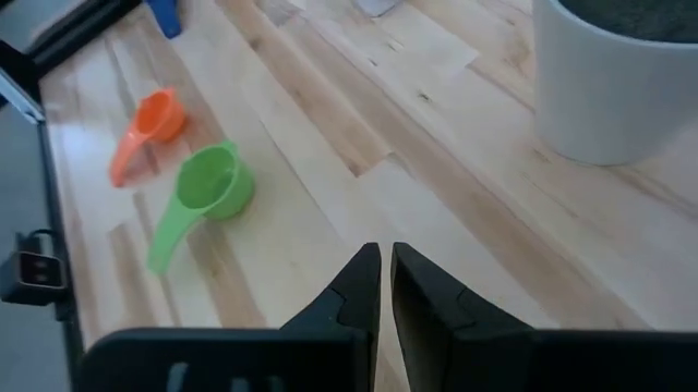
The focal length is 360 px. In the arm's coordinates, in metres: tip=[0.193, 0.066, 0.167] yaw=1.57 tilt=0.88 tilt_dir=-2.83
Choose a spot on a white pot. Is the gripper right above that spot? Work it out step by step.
White pot: pixel (616, 94)
Spot straight below the gripper: (452, 326)
Error right in the image ≈ 0.111 m
Error up in the image ≈ 0.105 m
Image right, in the arm's axes = (cos(yaw), sin(yaw)) = (cos(1.57), sin(1.57)) = (0.001, 1.000)
Image up, in the arm's axes = (-sin(yaw), cos(yaw)) = (-1.000, 0.001)
Move = error right × image right + error up × image up = 0.111 × (0.001, 1.000) + 0.105 × (-1.000, 0.001) = (-0.105, 0.111) m
New position = tip + move = (0.193, 0.066) + (-0.105, 0.111) = (0.088, 0.177) m
Length of the move = √((-0.105)² + 0.111²) = 0.153 m
Lined up (within 0.02 m)? 0.153 ≥ 0.02, so no
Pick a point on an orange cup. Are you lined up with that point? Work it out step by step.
Orange cup: pixel (156, 125)
Spot straight below the gripper: (452, 326)
Error right in the image ≈ -0.312 m
Error up in the image ≈ 0.234 m
Image right, in the arm's axes = (cos(yaw), sin(yaw)) = (cos(1.57), sin(1.57)) = (0.001, 1.000)
Image up, in the arm's axes = (-sin(yaw), cos(yaw)) = (-1.000, 0.001)
Move = error right × image right + error up × image up = -0.312 × (0.001, 1.000) + 0.234 × (-1.000, 0.001) = (-0.234, -0.312) m
New position = tip + move = (0.193, 0.066) + (-0.234, -0.312) = (-0.041, -0.246) m
Length of the move = √((-0.234)² + (-0.312)²) = 0.390 m
Lined up (within 0.02 m)? 0.390 ≥ 0.02, so no
